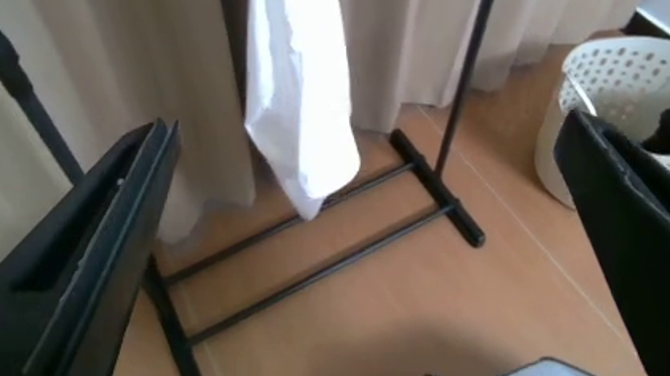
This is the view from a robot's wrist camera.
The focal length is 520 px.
What's the distance from my viewpoint to point (55, 10)?
Answer:
The camera is 0.73 meters from point (55, 10).
How far into the scene is point (5, 171), counting from the camera?
Answer:
It's 0.94 meters away.
Point (332, 330) — depth?
Answer:
1.24 meters or so.
the depth at point (343, 327)?
Answer:
That's 1.24 meters.
